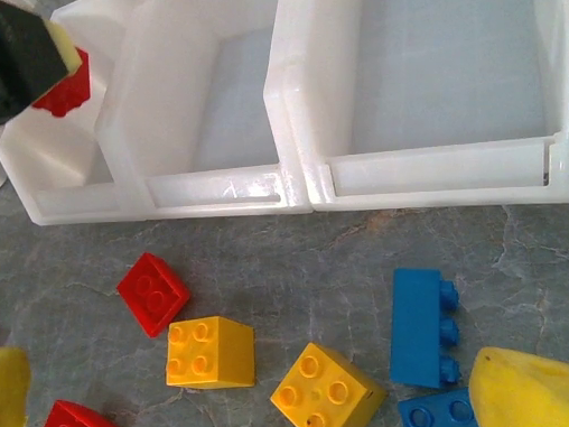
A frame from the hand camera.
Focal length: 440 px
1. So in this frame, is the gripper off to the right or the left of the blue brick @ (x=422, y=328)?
left
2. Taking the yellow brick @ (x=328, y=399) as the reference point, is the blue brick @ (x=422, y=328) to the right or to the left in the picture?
right
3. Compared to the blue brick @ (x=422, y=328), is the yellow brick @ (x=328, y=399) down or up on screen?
down
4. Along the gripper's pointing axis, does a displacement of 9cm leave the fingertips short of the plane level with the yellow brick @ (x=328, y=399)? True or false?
false
